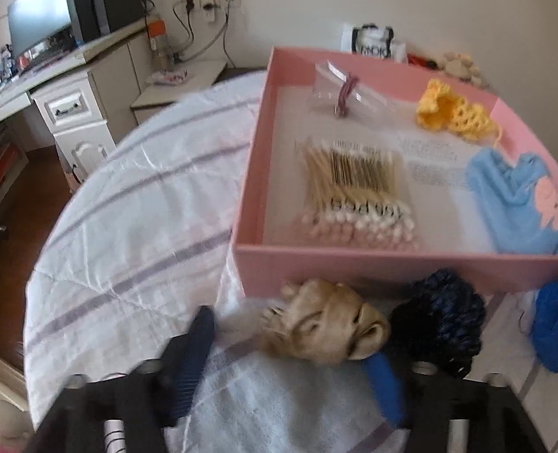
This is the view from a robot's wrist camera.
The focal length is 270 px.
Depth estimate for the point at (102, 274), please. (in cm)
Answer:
16.7
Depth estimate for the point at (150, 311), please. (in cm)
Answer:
15.3
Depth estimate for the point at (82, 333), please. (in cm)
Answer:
14.1
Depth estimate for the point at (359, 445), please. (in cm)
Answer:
10.7
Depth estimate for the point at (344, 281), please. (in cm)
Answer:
13.8
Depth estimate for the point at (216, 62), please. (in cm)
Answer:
128.1
